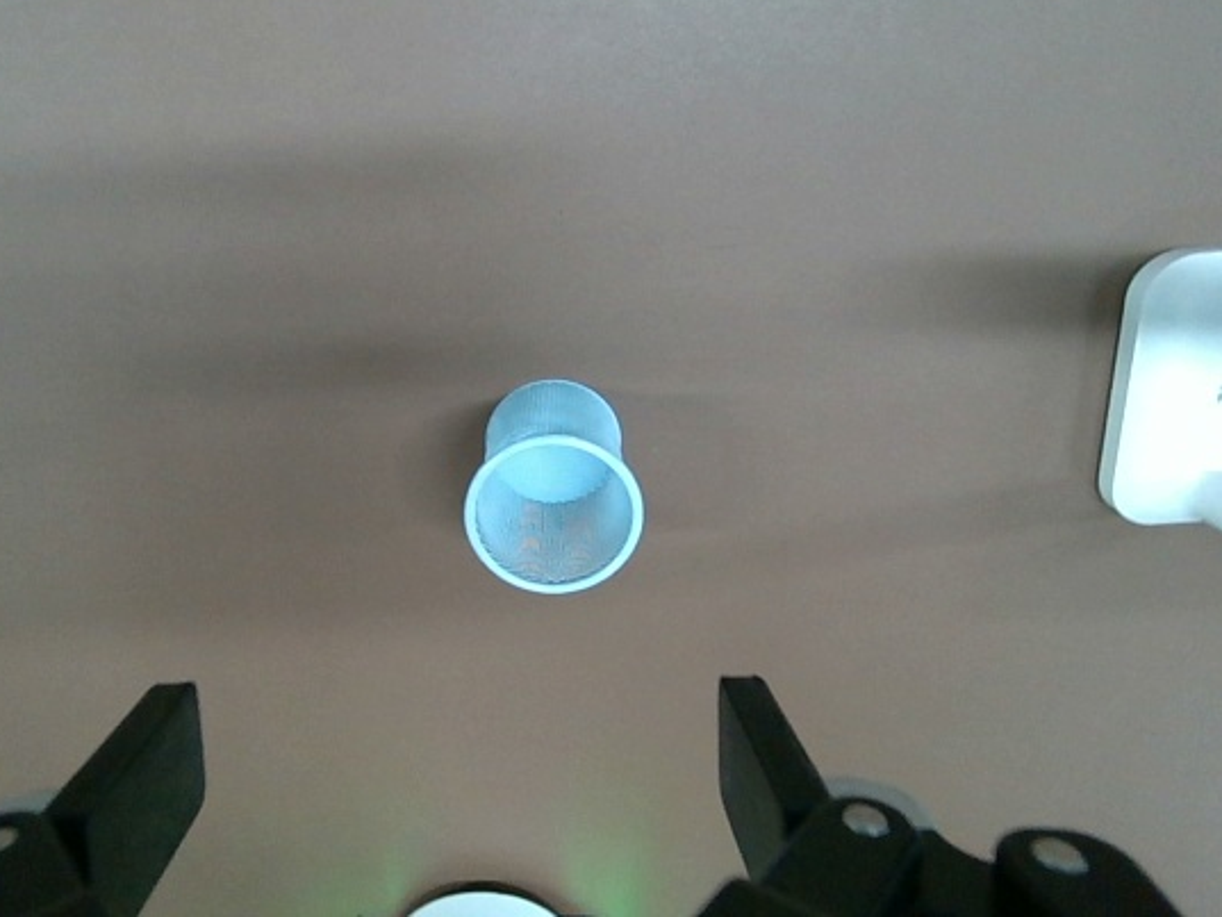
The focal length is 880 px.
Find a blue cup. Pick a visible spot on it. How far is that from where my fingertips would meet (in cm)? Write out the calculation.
Where the fingertips would meet: at (461, 695), depth ≈ 16.4 cm
Blue cup: at (551, 508), depth ≈ 53.2 cm
Ahead = object depth - fingertip depth = 53.2 - 16.4 = 36.8 cm
Right of the fingertips ≈ 3.0 cm
Down from the fingertips ≈ 2.1 cm
Distance = √(ahead² + right² + down²) = √(36.8² + 3.0² + 2.1²) = 37.0 cm
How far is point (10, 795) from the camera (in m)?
0.64
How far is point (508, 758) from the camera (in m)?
0.62
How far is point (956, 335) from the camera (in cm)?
51.0
